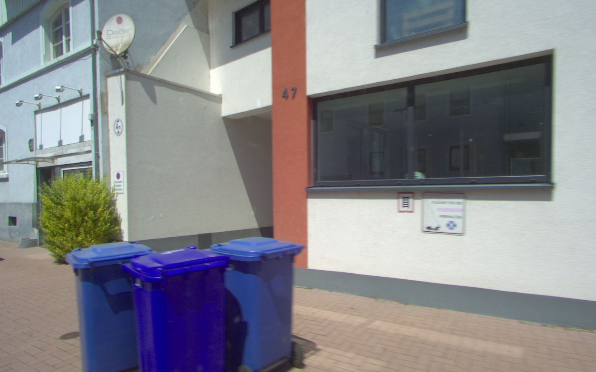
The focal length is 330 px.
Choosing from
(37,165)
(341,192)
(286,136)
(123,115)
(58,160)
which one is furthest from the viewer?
(37,165)

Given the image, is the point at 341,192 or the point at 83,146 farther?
the point at 83,146

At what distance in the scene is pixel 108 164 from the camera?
312 inches

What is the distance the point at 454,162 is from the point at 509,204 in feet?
17.7

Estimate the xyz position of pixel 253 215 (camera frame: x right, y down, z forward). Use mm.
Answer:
(-1479, 936, 10977)

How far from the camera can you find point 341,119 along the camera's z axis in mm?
6360

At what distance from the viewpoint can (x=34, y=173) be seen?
982 cm

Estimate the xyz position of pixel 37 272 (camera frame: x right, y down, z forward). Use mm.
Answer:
(-5096, 1636, 6335)

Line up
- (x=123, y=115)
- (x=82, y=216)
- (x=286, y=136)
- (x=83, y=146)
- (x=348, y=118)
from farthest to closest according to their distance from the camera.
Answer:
1. (x=83, y=146)
2. (x=123, y=115)
3. (x=82, y=216)
4. (x=348, y=118)
5. (x=286, y=136)

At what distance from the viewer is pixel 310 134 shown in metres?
5.21

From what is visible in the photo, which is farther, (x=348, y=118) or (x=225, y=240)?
(x=225, y=240)

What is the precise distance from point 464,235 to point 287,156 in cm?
271

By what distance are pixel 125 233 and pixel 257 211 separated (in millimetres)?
4375

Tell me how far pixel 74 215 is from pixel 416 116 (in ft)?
23.3

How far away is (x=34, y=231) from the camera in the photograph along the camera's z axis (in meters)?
9.74

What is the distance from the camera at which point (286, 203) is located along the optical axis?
5.35 meters

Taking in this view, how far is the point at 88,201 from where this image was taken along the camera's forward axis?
7.28 metres

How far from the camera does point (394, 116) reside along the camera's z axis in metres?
6.59

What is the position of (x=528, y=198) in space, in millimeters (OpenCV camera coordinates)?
(2521, 139, 3745)

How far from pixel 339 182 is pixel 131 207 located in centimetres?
491

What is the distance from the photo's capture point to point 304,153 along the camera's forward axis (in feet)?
17.0

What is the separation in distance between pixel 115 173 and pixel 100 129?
1.05 metres

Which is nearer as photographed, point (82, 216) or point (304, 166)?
point (304, 166)
